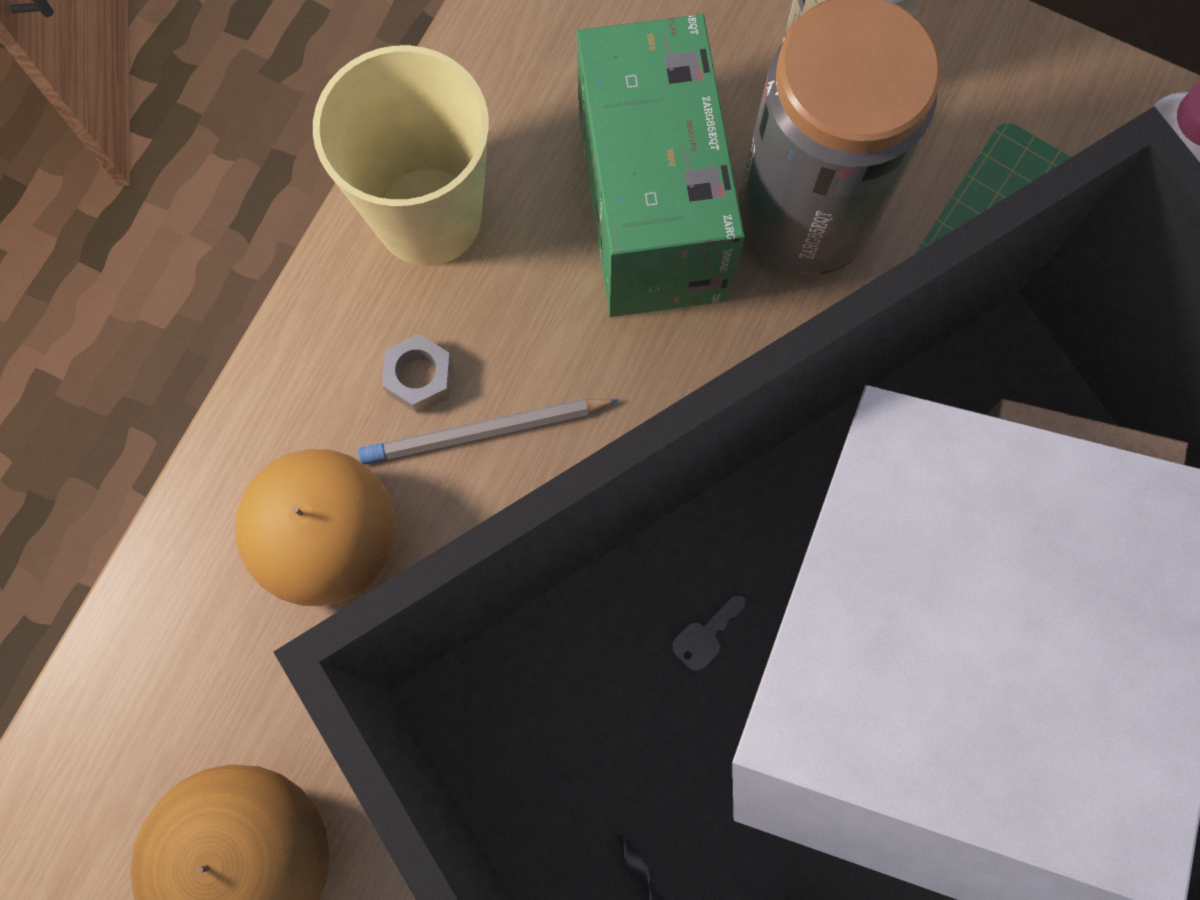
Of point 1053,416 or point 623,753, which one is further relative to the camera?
point 623,753

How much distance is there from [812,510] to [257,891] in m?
0.31

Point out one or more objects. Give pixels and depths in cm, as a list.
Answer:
- box (658, 165): 61.4 cm
- jar (836, 132): 54.8 cm

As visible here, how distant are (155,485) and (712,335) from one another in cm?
29.1

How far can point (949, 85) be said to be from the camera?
2.362 feet

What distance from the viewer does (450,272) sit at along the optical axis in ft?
2.28

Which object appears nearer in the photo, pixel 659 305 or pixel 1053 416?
pixel 1053 416

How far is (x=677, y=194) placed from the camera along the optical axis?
611mm

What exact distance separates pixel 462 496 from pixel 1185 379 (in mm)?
342

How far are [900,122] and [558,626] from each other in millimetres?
281

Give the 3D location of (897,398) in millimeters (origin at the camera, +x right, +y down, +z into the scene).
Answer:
(118, -20, 528)

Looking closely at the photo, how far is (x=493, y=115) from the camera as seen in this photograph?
0.71 m

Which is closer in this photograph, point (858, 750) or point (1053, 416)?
point (858, 750)

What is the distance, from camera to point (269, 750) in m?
0.64

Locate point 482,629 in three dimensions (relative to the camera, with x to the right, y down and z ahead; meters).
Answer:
(-0.056, 0.086, 0.639)

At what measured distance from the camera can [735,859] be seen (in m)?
0.62

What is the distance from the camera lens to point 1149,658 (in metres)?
0.46

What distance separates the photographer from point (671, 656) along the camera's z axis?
643 mm
